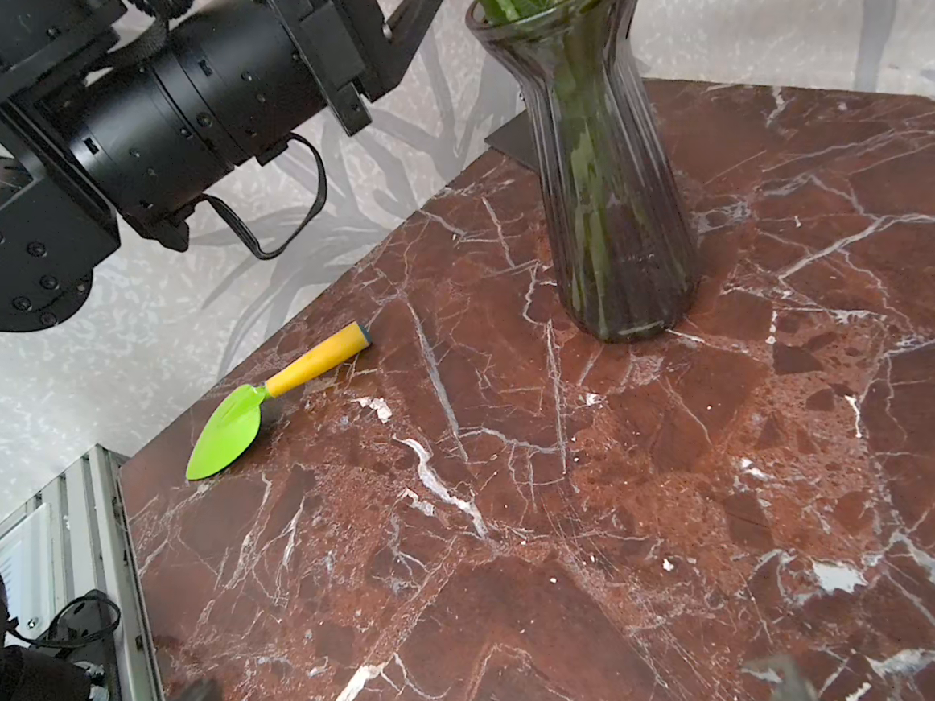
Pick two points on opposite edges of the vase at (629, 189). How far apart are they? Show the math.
Real size: about 20.4 cm
Edge pixels: (566, 0), (674, 323)
Size in the image = sqrt((674 - 566)^2 + (323 - 0)^2) = 341 px
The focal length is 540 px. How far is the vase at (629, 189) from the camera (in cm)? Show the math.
Distance from the camera = focal length * real size / size in the image = 540 * 20.4 / 341 = 32.3 cm
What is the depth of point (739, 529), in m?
0.29
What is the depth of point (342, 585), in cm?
37.2
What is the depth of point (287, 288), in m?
0.67
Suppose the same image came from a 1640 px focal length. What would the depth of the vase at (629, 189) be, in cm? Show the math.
Distance from the camera = focal length * real size / size in the image = 1640 * 20.4 / 341 = 98.1 cm
